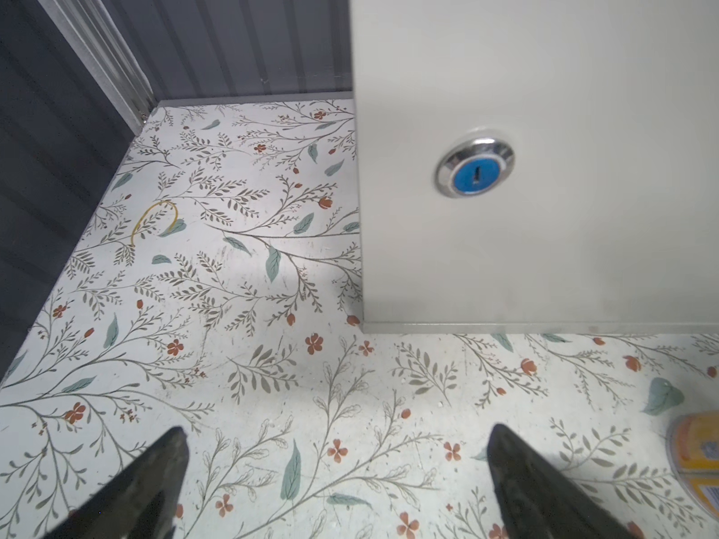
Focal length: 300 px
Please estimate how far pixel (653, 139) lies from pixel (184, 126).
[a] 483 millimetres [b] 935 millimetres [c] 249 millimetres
a
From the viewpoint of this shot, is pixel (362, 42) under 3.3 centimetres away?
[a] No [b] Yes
a
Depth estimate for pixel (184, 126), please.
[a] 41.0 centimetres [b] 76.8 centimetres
a
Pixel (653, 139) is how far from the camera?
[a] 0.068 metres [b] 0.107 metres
b
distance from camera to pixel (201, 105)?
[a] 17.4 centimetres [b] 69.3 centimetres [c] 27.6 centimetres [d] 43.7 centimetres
d
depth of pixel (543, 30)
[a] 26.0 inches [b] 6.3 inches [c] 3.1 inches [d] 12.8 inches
c
